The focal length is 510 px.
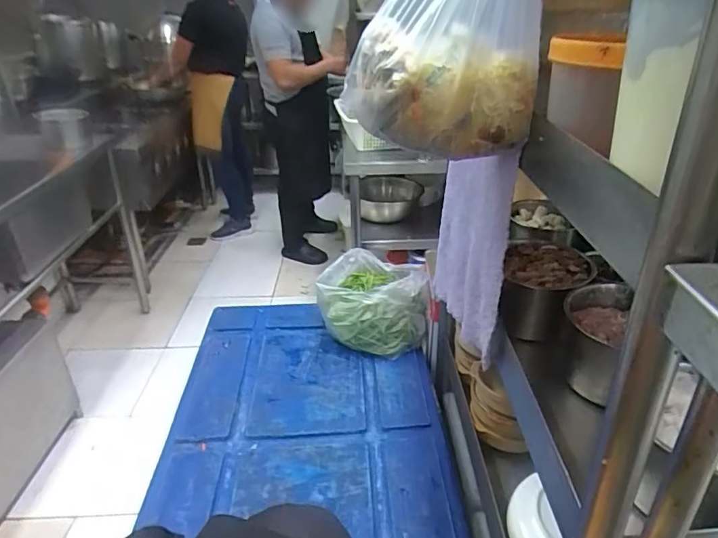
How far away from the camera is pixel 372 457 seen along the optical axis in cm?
102.9

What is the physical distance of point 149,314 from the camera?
8.095 ft

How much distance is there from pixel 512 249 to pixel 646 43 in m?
0.575

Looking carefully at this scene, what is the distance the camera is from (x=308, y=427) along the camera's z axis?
110.6cm

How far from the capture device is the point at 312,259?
276.4cm

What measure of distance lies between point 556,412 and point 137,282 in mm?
2189

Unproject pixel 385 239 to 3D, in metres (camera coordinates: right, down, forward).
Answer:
(0.104, -0.113, 1.959)

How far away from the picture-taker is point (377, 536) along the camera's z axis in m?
0.879

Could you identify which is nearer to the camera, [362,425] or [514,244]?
[514,244]

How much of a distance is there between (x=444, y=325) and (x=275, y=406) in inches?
17.19

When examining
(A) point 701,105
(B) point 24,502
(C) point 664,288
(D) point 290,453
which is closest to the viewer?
(A) point 701,105

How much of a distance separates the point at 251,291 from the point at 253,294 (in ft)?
0.082

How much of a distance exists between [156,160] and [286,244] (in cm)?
78.5

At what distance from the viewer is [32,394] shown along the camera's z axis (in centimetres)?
165.9

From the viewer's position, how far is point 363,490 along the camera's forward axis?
0.956 meters

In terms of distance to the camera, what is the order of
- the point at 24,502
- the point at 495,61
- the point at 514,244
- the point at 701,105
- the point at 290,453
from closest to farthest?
the point at 701,105 → the point at 495,61 → the point at 514,244 → the point at 290,453 → the point at 24,502

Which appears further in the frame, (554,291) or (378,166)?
(378,166)

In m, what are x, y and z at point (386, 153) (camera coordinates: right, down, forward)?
(0.102, -0.413, 1.826)

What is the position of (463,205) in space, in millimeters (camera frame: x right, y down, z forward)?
(170, -103, 821)

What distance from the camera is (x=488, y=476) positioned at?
39.44 inches

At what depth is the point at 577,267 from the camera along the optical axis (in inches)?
32.74

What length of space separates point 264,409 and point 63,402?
0.959 m

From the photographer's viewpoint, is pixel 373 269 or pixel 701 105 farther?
pixel 373 269
